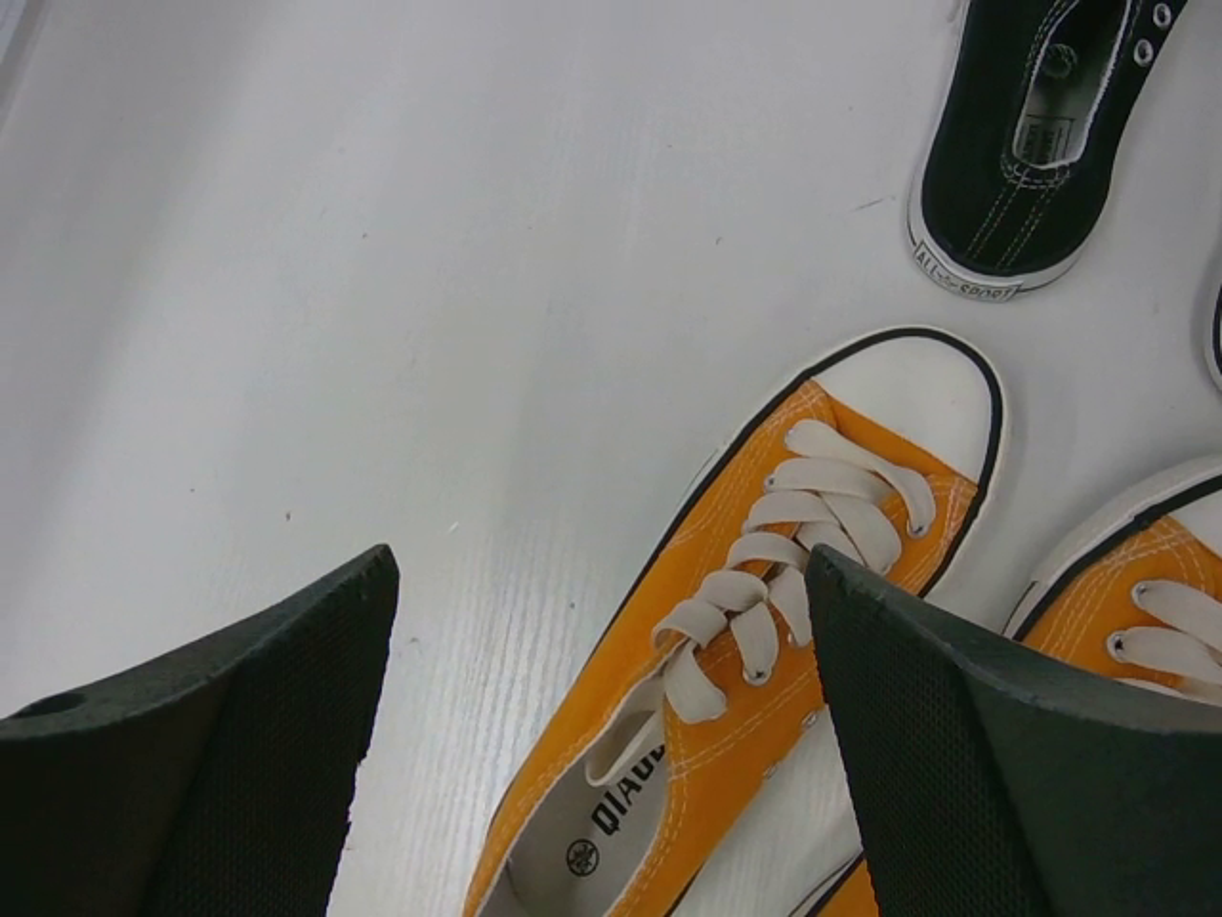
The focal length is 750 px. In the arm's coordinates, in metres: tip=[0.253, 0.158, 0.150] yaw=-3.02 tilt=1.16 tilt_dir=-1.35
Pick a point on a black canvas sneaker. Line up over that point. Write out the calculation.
Black canvas sneaker: pixel (1012, 182)
Going straight down, the gripper lands at: (669, 606)
Error right in the picture: about 0.111 m
Error up in the picture: about 0.117 m
Picture right, in the arm's axes = (cos(yaw), sin(yaw)) = (cos(-3.02), sin(-3.02)) = (-0.993, -0.121)
Picture up, in the arm's axes = (-sin(yaw), cos(yaw)) = (0.121, -0.993)
Move = error right * picture right + error up * picture up = 0.111 * (-0.993, -0.121) + 0.117 * (0.121, -0.993) = (-0.096, -0.130) m
Target = tip + move = (0.253, 0.158) + (-0.096, -0.130) = (0.157, 0.028) m
Length of the move = sqrt((-0.096)^2 + (-0.130)^2) = 0.162 m
Lined up already (within 0.02 m)? 0.162 >= 0.02, so no
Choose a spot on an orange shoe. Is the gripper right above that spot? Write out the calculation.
Orange shoe: pixel (871, 457)
Going straight down, the gripper lands at: (669, 606)
Error right in the picture: about 0.066 m
Error up in the picture: about 0.042 m
Picture right, in the arm's axes = (cos(yaw), sin(yaw)) = (cos(-3.02), sin(-3.02)) = (-0.993, -0.121)
Picture up, in the arm's axes = (-sin(yaw), cos(yaw)) = (0.121, -0.993)
Move = error right * picture right + error up * picture up = 0.066 * (-0.993, -0.121) + 0.042 * (0.121, -0.993) = (-0.060, -0.050) m
Target = tip + move = (0.253, 0.158) + (-0.060, -0.050) = (0.193, 0.108) m
Length of the move = sqrt((-0.060)^2 + (-0.050)^2) = 0.078 m
Lined up (within 0.02 m)? 0.078 >= 0.02, so no
